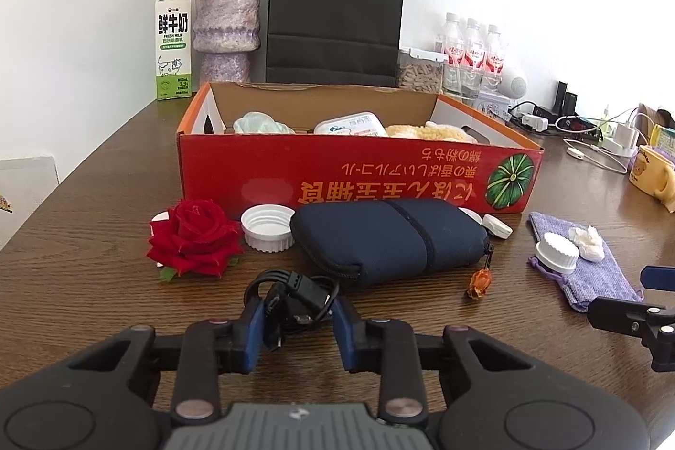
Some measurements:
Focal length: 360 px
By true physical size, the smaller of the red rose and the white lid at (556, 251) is the white lid.
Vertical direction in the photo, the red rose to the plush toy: up.
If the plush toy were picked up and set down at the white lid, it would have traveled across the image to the right.
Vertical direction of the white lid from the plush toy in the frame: down
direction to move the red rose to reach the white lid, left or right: right
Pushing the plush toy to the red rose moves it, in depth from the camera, closer
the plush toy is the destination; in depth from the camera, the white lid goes farther
